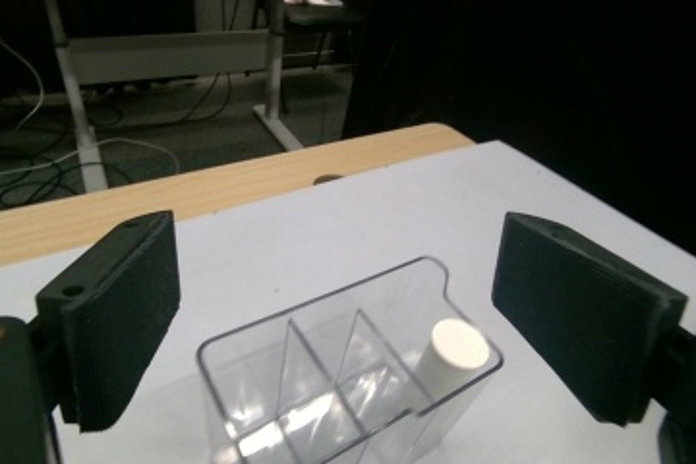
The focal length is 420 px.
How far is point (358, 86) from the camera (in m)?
1.387
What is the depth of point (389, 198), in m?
0.427
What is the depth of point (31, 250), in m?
0.349
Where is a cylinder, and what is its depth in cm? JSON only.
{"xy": [459, 350], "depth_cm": 19.2}
